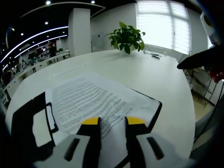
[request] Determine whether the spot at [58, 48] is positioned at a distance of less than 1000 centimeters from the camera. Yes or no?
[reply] yes
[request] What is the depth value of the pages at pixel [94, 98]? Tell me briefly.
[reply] 16.7 centimeters, roughly.
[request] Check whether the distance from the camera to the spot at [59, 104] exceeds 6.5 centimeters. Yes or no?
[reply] yes
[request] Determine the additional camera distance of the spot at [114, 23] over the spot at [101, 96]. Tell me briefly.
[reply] Approximately 198.1 centimeters.
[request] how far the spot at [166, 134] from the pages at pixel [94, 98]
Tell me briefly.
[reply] ~17.5 centimeters
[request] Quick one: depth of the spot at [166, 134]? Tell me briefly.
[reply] Looks like 8.5 centimeters.
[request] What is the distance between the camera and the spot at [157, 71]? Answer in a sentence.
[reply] Its depth is about 34.1 centimeters.
